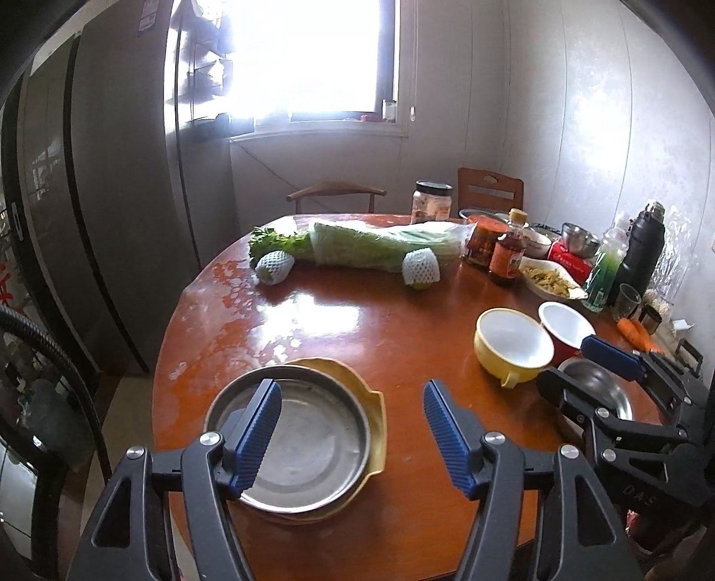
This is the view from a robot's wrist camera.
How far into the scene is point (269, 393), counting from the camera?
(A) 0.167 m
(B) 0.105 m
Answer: B
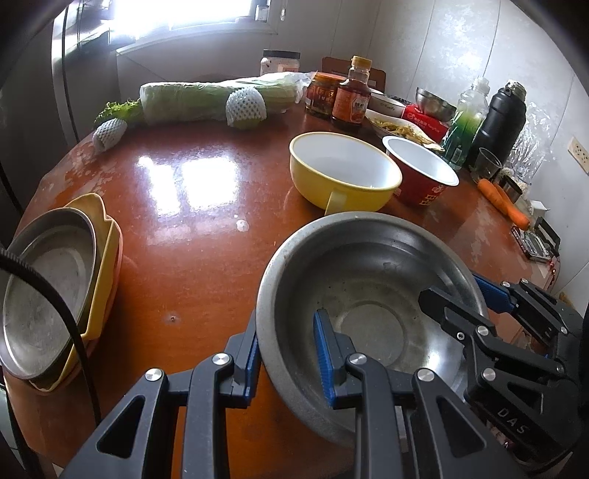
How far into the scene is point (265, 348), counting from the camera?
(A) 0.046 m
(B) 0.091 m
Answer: B
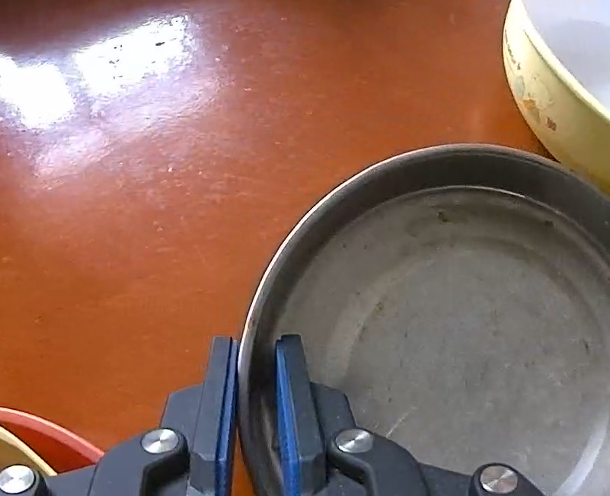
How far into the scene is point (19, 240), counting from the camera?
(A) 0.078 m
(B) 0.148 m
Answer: B
